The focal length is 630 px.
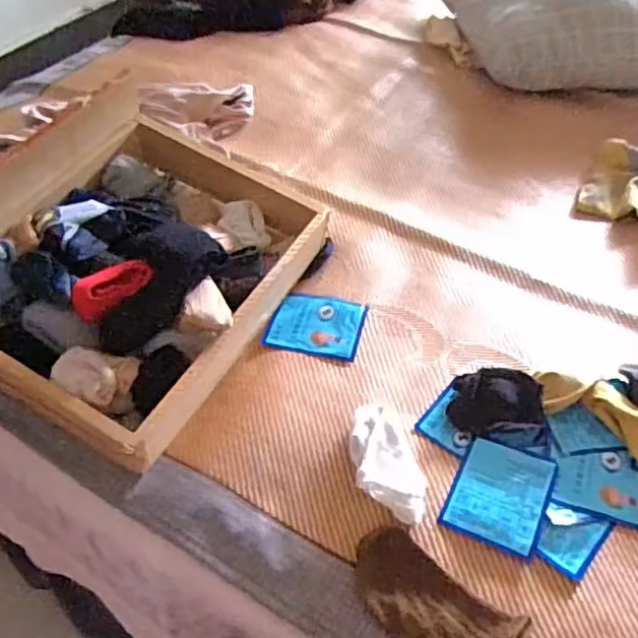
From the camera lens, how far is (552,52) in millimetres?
1016

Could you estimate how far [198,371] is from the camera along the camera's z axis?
0.645 metres

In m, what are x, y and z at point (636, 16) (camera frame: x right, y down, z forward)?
(0.510, -0.485, 1.028)

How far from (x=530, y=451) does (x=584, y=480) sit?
0.182ft

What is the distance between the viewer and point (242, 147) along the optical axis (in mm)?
972

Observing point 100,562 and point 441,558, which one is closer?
point 441,558

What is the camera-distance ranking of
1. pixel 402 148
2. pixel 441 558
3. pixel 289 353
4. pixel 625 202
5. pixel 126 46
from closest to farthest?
pixel 441 558
pixel 289 353
pixel 625 202
pixel 402 148
pixel 126 46

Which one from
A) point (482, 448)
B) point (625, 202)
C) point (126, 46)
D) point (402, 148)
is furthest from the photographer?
point (126, 46)

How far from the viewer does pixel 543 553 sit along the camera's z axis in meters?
0.568

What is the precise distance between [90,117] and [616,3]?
832 mm

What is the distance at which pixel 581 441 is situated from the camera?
643 mm

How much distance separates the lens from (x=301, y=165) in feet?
3.112

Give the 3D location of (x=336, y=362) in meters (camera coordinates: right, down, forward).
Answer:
(0.020, 0.049, 0.715)

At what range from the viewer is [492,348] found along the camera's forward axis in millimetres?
731

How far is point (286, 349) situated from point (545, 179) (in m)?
0.489

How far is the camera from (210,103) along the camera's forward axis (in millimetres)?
1016

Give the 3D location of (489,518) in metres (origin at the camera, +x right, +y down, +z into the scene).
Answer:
(0.158, 0.185, 0.586)

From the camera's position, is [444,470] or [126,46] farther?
[126,46]

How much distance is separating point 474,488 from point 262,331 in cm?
29.6

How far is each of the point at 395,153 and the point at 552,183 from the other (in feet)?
0.769

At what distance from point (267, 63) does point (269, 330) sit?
0.645m

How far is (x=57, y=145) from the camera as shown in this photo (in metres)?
0.740

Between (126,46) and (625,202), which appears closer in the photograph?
(625,202)
